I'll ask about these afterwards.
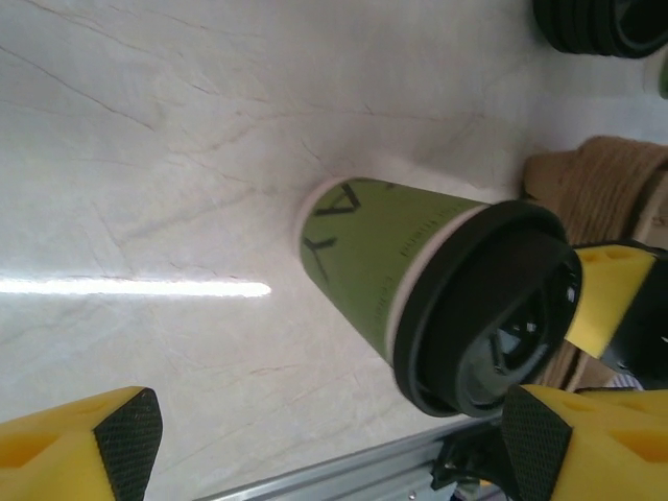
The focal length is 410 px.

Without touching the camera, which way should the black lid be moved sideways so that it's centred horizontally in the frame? Left
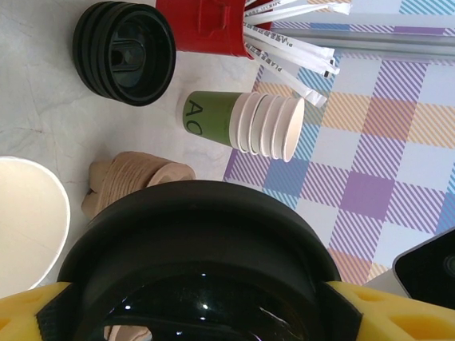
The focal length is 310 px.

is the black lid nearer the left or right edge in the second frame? Left
